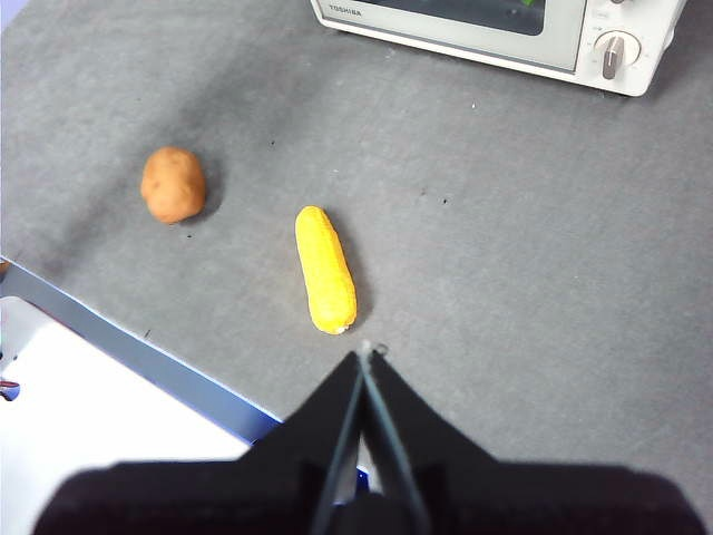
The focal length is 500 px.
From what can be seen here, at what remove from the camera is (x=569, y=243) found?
0.455 meters

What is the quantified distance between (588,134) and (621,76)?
60mm

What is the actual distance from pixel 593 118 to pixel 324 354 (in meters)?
0.349

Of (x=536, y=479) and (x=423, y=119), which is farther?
(x=423, y=119)

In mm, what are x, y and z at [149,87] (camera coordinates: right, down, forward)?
(-284, -236, 666)

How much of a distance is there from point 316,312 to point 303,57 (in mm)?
349

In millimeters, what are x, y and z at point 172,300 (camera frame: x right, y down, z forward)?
(-203, 36, 529)

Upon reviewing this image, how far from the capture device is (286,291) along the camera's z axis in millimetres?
503

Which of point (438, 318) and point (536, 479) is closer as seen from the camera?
point (536, 479)

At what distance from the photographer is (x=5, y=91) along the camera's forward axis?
736mm

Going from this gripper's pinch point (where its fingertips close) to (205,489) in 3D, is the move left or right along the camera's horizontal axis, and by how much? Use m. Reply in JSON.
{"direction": "left", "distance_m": 0.017}

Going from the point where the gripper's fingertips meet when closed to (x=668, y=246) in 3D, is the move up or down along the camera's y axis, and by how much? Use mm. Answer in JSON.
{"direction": "up", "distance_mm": 42}

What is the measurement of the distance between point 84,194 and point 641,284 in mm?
617

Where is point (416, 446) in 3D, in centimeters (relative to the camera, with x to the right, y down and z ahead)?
(0.8, 3.0, 8.4)

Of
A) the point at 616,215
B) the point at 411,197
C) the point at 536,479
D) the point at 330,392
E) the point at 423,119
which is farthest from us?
the point at 423,119

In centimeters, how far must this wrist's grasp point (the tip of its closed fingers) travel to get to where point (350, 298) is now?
31.8

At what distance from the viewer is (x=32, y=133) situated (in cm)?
68.4

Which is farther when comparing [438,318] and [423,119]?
[423,119]

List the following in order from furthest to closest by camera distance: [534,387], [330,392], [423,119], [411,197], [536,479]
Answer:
[423,119]
[411,197]
[534,387]
[330,392]
[536,479]

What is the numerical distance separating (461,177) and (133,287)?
369 millimetres

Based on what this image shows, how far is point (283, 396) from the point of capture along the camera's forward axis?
46.1cm

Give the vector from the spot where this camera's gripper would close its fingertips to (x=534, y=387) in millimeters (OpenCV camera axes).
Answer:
(139, 74, 281)

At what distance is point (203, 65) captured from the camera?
659mm

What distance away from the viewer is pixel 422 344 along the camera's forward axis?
45.0 cm

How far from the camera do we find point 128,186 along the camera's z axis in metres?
0.606

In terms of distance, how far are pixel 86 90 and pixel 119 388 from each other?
0.433 metres

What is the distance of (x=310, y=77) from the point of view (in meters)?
0.608
